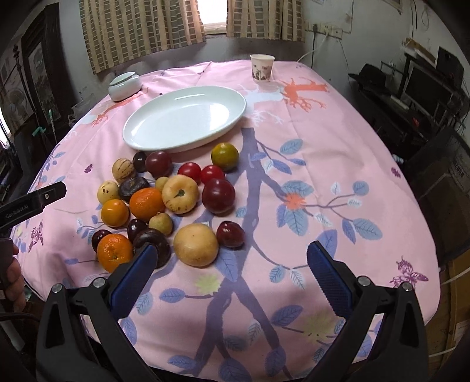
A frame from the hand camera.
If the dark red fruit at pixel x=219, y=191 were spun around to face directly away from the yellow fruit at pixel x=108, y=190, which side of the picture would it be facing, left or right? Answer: right
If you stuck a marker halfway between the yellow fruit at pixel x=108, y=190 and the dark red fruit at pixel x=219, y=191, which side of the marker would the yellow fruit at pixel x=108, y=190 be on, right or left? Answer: left
